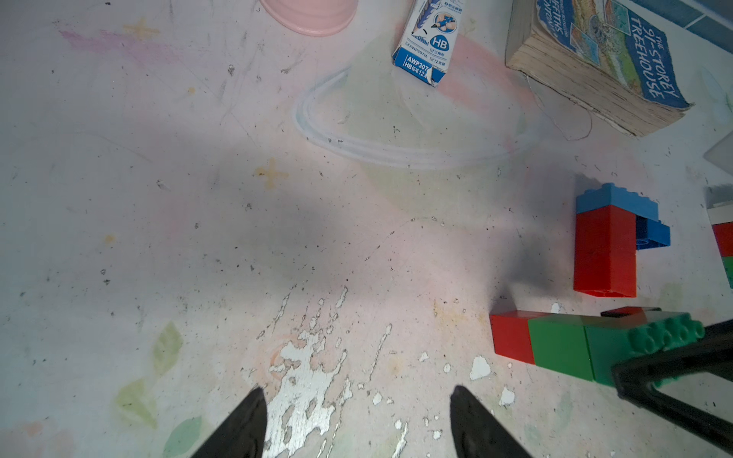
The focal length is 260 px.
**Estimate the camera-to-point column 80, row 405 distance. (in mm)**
The camera is 156 mm from point column 80, row 405.

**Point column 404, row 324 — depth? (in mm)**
Its depth is about 211 mm.

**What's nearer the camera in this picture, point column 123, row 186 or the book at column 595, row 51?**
Point column 123, row 186, I think.

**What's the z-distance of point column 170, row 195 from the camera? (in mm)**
Depth: 184 mm.

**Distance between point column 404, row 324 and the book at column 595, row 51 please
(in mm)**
Estimated: 326 mm.

